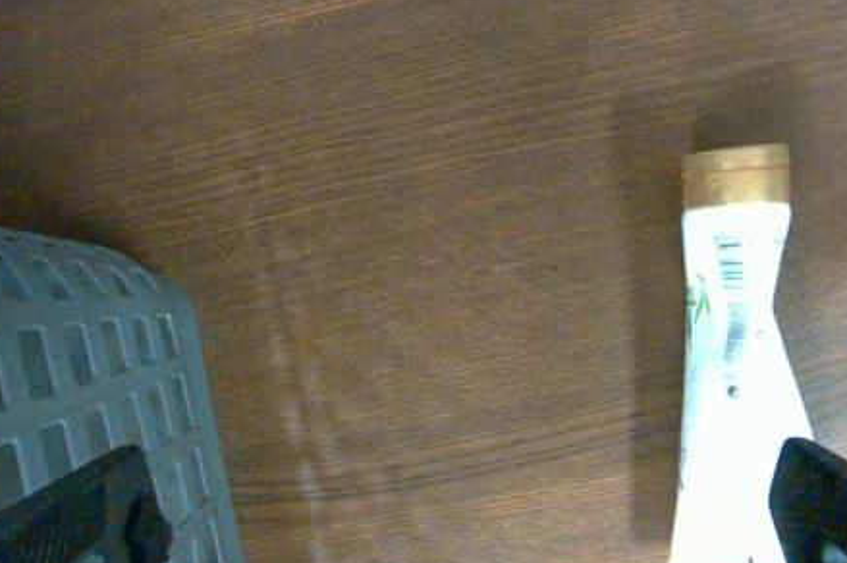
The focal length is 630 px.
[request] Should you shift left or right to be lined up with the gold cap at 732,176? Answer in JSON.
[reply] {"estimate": "right"}
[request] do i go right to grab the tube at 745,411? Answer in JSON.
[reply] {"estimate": true}
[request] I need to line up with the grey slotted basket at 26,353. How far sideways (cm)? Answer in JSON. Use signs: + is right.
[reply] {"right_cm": -15.2}
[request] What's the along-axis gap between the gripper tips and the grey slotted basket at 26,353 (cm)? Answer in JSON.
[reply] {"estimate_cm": 10.6}
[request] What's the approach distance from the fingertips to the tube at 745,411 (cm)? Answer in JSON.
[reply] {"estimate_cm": 16.3}
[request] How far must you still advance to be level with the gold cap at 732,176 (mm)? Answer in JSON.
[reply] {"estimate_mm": 209}
